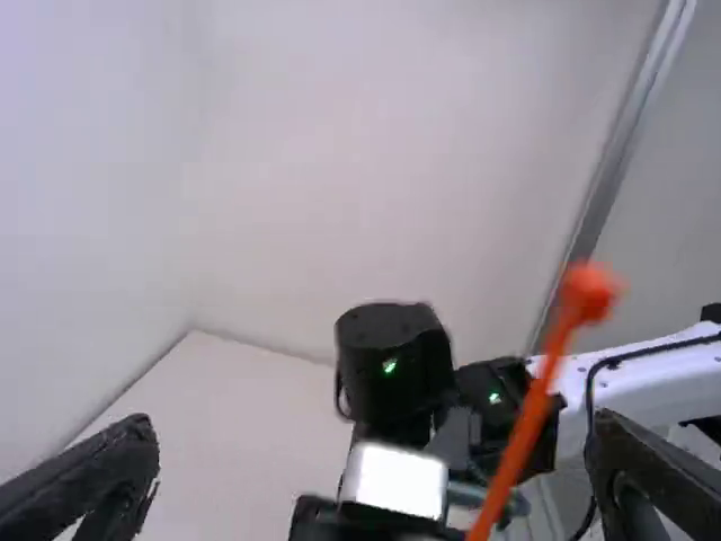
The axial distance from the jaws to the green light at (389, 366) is 142 millimeters.
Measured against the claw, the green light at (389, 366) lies right.
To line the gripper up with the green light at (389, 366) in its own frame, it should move 11 millimeters to the right and 93 millimeters down.
